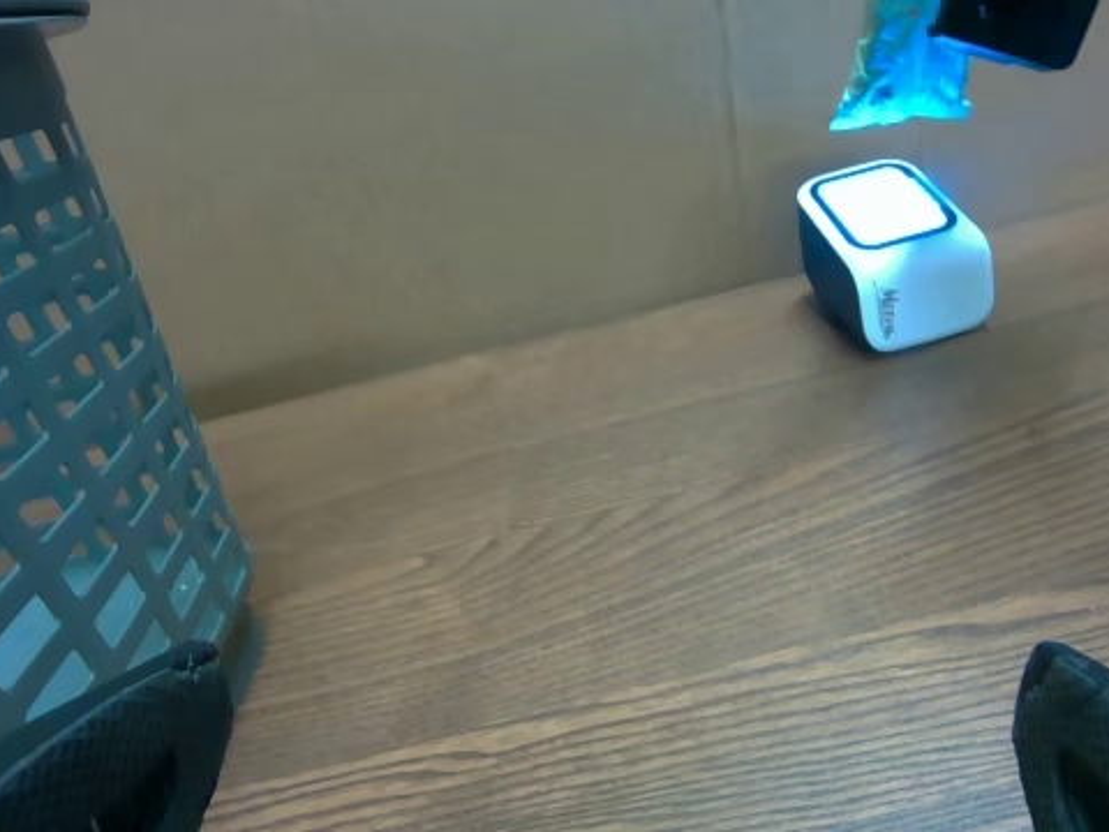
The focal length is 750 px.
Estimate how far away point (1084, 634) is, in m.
0.275
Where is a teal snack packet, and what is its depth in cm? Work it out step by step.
Location: (909, 79)
Opposite edges: (855, 65), (965, 60)
Apparent span = sqrt((965 - 855)**2 + (65 - 60)**2) = 110 px
Actual span ~ 5.7 cm
Depth = focal length * actual span / apparent span = 750 * 5.7 / 110 = 38.9 cm
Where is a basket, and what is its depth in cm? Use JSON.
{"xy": [61, 553], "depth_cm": 22.6}
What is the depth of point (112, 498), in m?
0.255
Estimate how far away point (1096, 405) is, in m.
0.389
